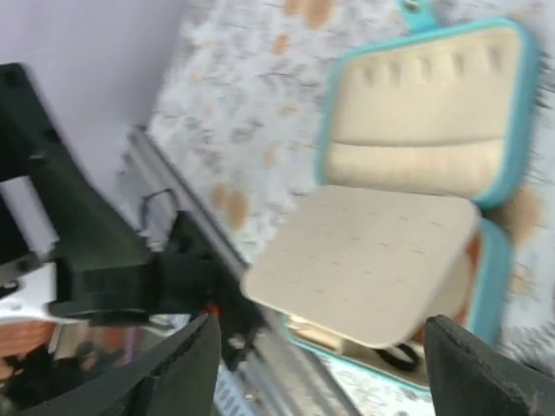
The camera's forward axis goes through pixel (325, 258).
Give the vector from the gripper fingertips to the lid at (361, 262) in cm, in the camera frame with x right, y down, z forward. (2.2, -1.6, 16.4)
